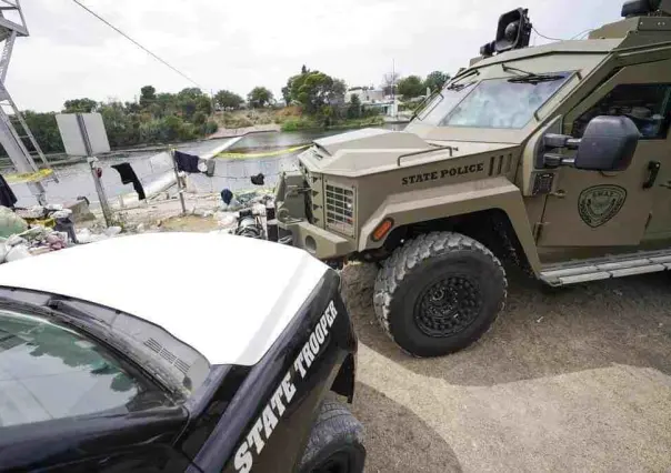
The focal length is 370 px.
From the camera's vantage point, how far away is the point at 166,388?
1.05 m

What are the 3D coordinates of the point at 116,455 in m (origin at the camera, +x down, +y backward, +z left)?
(0.50, -0.83, 0.50)

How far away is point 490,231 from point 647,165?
1.30 meters

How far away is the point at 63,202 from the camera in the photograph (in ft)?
28.2

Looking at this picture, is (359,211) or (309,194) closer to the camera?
(359,211)

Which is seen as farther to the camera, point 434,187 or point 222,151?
point 222,151

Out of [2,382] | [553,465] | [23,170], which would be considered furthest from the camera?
[23,170]

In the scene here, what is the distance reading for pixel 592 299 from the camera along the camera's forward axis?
367cm

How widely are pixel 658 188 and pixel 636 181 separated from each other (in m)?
0.26

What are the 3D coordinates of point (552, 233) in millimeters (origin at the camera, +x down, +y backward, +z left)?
(-23, -3035, -1799)

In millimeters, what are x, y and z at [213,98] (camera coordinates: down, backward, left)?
(-20967, -55562, 18441)

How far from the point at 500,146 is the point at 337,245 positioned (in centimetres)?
148

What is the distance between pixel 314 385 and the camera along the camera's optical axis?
1388 millimetres

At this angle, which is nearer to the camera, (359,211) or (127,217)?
(359,211)

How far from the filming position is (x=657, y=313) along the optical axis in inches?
135

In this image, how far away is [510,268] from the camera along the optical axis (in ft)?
14.0

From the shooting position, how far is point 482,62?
3.83 metres

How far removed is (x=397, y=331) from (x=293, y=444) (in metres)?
1.60

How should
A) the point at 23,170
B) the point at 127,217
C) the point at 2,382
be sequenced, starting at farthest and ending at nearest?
1. the point at 23,170
2. the point at 127,217
3. the point at 2,382

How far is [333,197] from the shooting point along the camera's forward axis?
2.84 meters

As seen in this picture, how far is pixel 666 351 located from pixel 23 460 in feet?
13.1

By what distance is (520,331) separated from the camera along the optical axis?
3244 mm

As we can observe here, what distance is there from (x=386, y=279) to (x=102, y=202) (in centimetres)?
687
